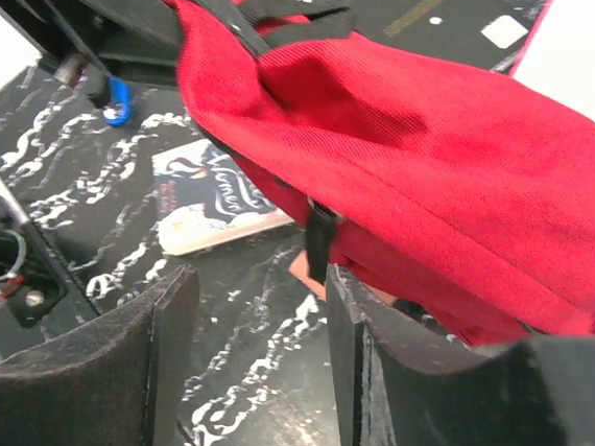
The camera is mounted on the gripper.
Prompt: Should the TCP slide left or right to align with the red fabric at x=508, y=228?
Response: Right

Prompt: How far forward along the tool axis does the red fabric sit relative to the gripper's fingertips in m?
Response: Around 0.010 m

